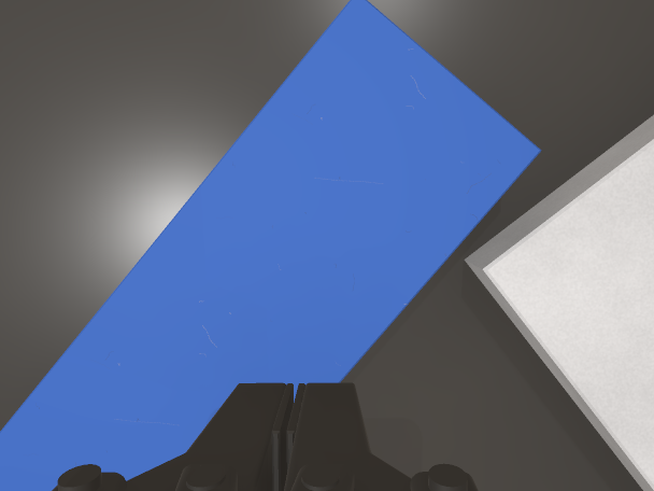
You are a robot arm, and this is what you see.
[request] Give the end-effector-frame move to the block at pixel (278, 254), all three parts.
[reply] 0.7 centimeters to the left, 3.2 centimeters up, 2.5 centimeters forward
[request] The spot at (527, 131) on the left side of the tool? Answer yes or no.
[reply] No
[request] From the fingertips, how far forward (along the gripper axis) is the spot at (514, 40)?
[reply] 5.4 centimeters
